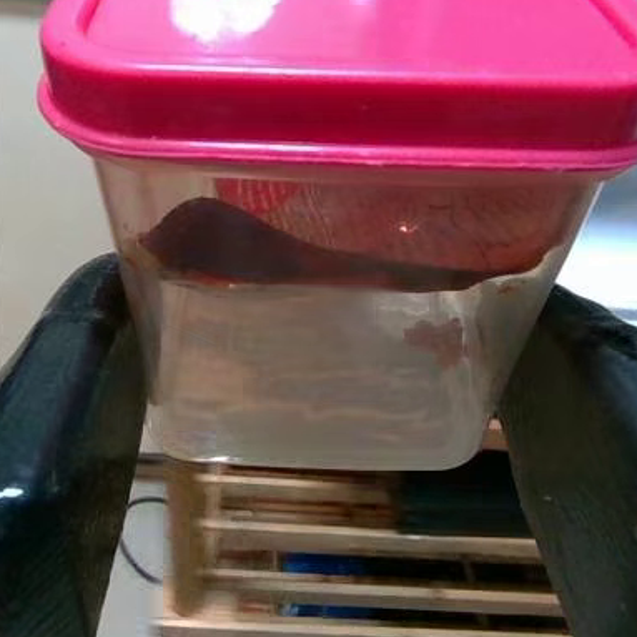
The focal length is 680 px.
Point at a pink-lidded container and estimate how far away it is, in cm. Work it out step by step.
Position in the image: (356, 87)
Edges: (95, 159), (624, 169)
Span in the image = sqrt((624 - 95)^2 + (169 - 159)^2) = 529 px
Actual span ≈ 4.8 cm
Distance from the camera = focal length * actual span / span in the image = 680 * 4.8 / 529 = 6.2 cm
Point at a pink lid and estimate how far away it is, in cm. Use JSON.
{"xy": [266, 10], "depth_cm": 6.7}
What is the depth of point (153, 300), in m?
0.08
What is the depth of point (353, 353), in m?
0.09
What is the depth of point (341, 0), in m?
0.07
